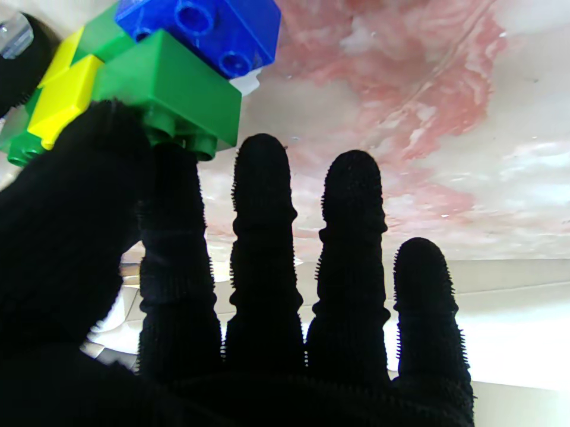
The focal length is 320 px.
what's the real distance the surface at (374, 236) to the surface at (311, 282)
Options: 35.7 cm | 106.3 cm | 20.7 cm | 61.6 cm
35.7 cm
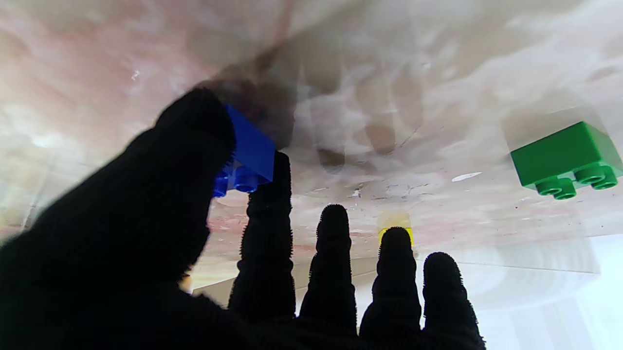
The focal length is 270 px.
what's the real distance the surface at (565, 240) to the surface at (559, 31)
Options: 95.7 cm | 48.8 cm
48.8 cm
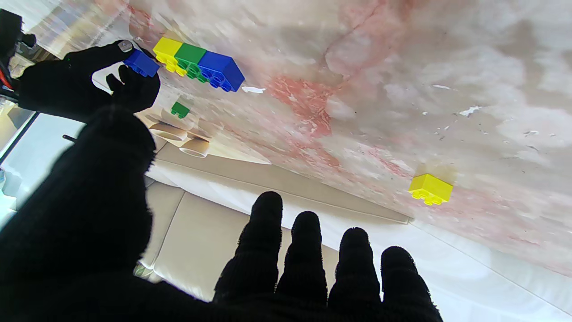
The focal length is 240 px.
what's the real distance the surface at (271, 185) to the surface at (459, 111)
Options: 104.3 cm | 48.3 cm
48.3 cm
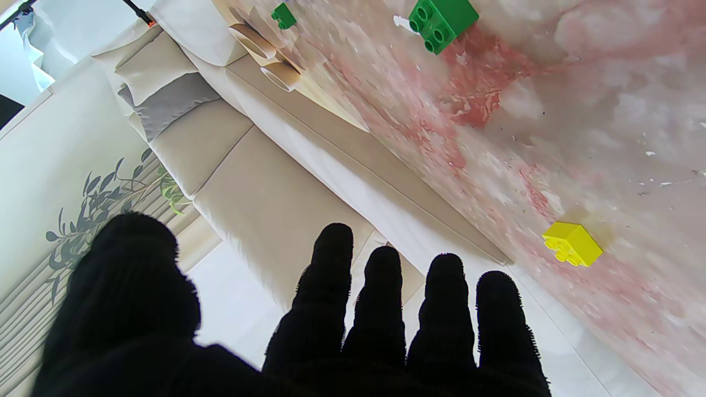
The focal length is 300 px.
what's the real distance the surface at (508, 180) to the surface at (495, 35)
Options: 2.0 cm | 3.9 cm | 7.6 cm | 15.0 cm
15.0 cm
